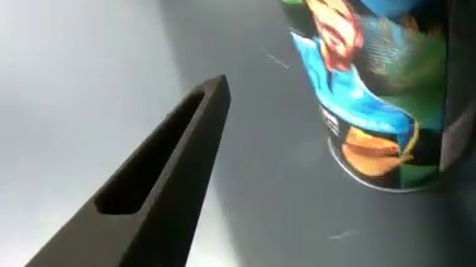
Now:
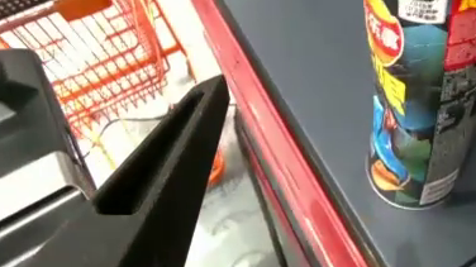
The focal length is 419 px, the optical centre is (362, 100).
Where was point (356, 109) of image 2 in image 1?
hidden
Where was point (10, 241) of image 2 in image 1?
out of view
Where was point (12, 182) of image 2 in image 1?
out of view
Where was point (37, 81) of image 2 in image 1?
out of view
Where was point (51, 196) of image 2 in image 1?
out of view
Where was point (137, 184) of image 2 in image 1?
on the gripper
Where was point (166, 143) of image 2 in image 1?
on the gripper
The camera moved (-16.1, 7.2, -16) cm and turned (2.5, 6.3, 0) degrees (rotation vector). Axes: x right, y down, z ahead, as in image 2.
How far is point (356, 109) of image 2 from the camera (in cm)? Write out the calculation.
In image 1: hidden, so can't triangulate
Estimated depth ≈ 34.4 cm
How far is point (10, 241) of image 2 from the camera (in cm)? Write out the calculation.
In image 1: out of view, so can't triangulate
Estimated depth ≈ 39.5 cm
